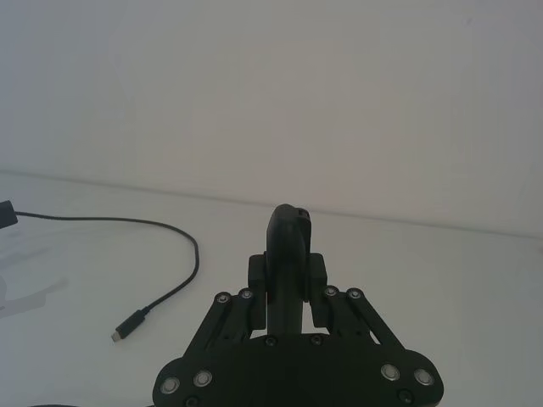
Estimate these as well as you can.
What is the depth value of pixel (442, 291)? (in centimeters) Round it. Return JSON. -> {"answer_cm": 36}
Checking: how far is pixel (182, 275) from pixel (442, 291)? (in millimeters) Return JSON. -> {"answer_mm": 285}
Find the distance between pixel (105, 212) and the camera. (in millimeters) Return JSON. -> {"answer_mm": 486}
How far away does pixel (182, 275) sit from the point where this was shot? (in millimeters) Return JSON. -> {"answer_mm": 367}
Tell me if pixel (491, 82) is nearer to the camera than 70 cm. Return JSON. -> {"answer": true}
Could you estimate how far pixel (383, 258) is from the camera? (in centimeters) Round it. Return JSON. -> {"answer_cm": 41}
